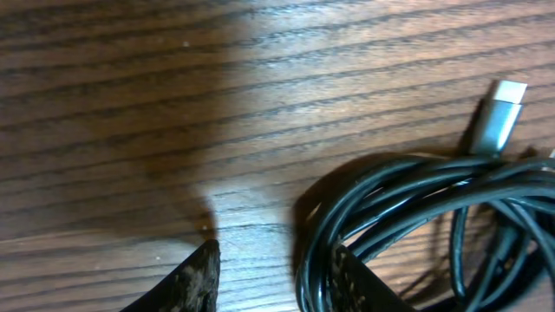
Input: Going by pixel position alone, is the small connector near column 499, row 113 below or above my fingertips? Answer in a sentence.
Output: The small connector near column 499, row 113 appears above the fingertips in the photo.
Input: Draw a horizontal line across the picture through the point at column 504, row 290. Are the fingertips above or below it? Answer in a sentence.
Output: In the picture, the fingertips are above the point at column 504, row 290.
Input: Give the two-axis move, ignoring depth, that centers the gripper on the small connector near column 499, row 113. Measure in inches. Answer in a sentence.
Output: Adjust 3.2 in right and 1.6 in up.
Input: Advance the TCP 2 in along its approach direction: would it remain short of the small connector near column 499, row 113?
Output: no
